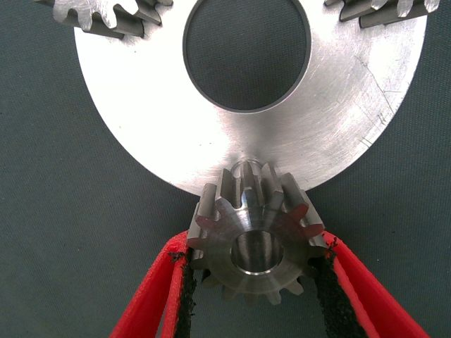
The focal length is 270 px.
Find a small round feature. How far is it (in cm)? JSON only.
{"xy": [257, 251], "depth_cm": 8.2}
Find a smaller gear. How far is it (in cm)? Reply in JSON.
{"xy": [256, 229], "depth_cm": 7.6}
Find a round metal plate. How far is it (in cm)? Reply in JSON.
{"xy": [351, 89], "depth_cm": 11.0}
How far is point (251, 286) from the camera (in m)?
0.083
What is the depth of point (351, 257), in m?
0.075
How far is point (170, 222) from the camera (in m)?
0.143
